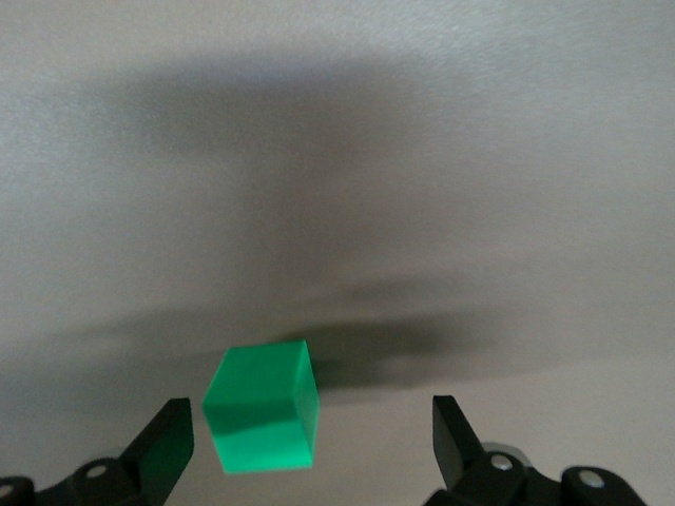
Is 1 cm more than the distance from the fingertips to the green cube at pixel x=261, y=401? no
